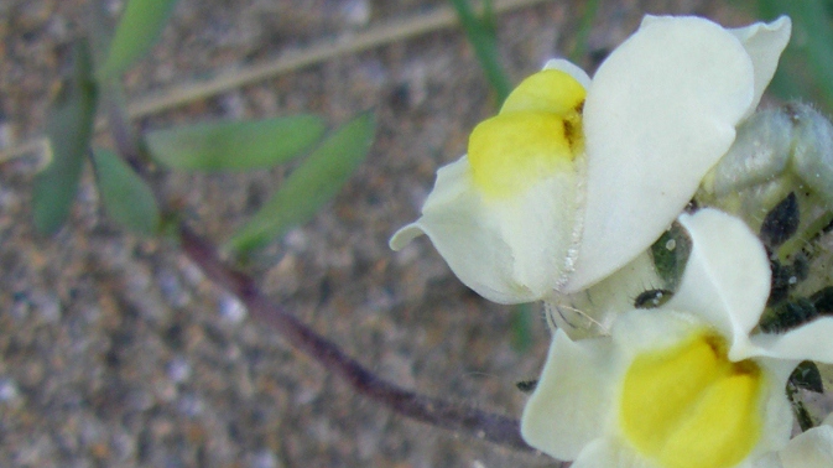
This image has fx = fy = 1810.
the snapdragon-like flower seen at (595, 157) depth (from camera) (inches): 4
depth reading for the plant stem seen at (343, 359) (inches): 5
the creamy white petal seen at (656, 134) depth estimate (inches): 4
